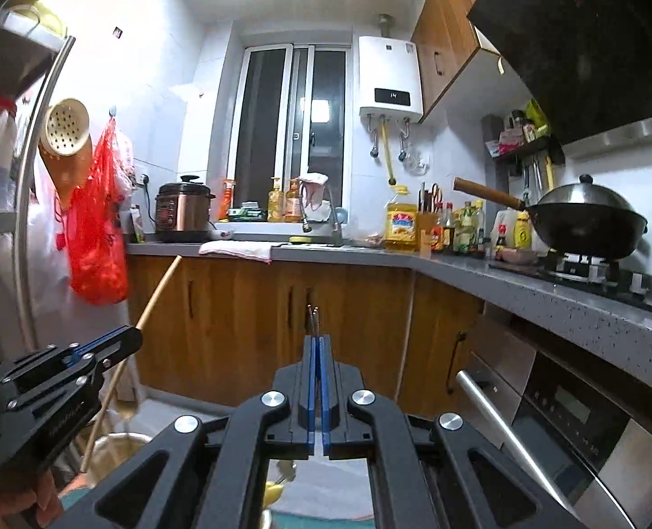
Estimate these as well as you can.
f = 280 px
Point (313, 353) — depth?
Roughly 10.4 cm
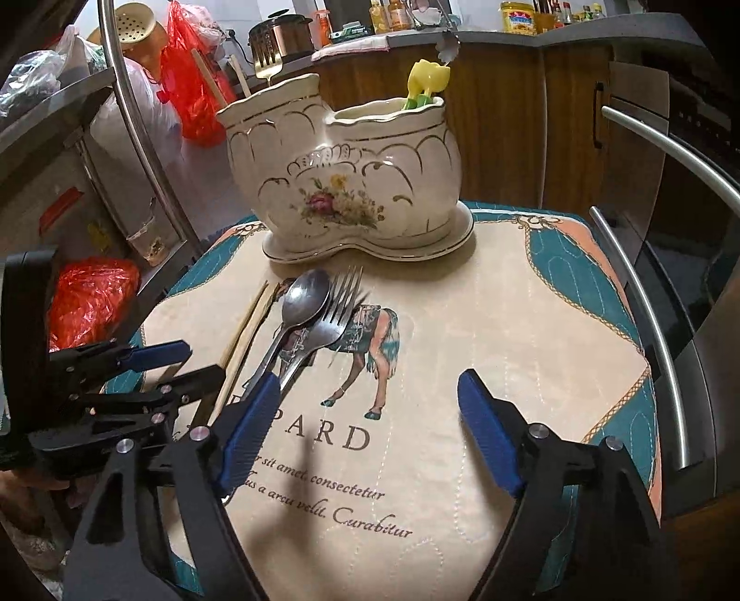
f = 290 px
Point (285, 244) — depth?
Roughly 22.7 cm
